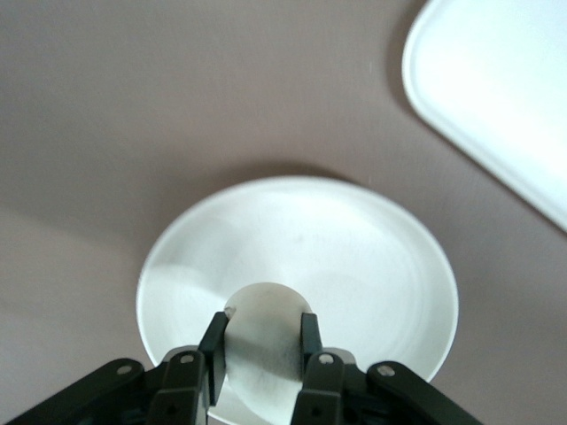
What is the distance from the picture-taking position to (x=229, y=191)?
19.3 centimetres

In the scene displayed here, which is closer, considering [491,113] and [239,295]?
[239,295]

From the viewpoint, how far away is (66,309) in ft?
0.791

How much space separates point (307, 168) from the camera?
19.8cm

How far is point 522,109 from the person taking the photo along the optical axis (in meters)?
0.179

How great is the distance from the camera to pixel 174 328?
9.00 inches

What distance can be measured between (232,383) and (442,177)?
156 mm

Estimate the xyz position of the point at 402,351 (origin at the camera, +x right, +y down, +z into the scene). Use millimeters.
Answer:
(81, 94, 238)

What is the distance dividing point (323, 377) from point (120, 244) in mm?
167

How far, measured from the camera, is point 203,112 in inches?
7.35

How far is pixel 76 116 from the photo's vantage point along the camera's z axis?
0.620ft

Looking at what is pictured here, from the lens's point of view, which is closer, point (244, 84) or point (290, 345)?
point (290, 345)

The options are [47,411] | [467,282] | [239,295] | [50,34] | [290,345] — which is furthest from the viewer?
[467,282]

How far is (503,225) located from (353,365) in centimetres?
14.6

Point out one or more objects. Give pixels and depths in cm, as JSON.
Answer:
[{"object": "bun", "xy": [263, 332], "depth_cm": 13.5}, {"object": "plate", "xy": [372, 257], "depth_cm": 21.4}, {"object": "tray", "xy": [495, 97], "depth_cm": 17.6}]

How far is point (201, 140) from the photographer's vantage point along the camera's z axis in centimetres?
19.3

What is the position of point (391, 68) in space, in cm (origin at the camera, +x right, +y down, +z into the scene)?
(5.4, -7.6, 17.6)

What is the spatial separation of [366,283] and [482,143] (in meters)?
0.106
